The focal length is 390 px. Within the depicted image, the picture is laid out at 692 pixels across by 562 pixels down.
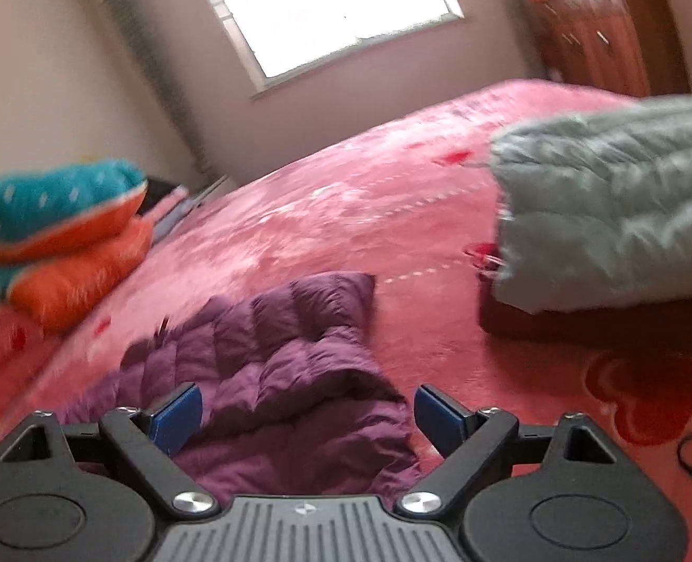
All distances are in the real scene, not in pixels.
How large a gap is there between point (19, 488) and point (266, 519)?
1.91 inches

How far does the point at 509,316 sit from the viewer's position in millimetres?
266

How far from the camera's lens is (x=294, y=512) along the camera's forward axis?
2.16 inches

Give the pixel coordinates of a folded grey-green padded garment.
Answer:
[630,209]

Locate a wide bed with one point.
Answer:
[383, 183]

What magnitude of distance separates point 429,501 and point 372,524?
0.041 feet

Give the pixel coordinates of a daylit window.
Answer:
(330, 10)

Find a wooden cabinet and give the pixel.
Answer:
[587,41]

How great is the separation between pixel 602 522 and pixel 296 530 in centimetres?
5.1

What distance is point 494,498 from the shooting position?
2.21 inches

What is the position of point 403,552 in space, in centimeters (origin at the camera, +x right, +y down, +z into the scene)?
(0.9, 3.9, 4.6)

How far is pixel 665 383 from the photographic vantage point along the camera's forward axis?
17.8 cm

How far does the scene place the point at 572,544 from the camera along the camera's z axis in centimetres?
4.2

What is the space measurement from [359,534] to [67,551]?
4.5 cm

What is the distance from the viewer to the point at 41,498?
0.045 m

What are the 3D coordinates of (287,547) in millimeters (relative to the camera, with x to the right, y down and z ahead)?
(-8, 38, 47)

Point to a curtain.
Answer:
(146, 57)

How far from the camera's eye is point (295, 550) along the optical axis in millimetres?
46

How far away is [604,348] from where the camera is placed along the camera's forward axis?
22.0cm
